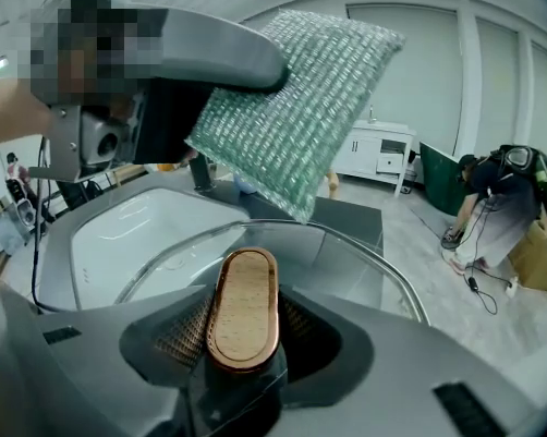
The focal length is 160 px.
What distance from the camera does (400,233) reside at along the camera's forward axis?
133.2 cm

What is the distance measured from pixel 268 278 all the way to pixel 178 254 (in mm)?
171

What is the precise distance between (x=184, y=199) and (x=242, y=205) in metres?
0.171

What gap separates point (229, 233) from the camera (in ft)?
0.754

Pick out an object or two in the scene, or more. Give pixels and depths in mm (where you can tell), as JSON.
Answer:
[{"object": "tub", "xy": [124, 238]}, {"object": "knob", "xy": [242, 307], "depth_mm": 68}, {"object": "glass", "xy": [348, 265]}]

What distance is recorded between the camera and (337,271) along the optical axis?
19.2cm

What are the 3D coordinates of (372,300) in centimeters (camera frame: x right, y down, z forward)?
(10.6, 8.6, 15.6)

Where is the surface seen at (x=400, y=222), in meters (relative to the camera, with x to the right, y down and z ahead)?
(1.255, 0.060, 1.454)

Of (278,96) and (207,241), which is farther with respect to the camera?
(207,241)

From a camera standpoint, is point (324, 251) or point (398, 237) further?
point (398, 237)

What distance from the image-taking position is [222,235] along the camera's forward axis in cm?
22.6

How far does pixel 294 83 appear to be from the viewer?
0.086 metres

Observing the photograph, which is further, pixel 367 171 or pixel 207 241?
pixel 367 171

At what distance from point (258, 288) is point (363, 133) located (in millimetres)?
2198

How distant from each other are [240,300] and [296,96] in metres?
0.118

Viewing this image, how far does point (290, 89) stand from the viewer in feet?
0.286

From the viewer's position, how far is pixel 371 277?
6.96 inches

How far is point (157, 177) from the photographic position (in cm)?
54.1
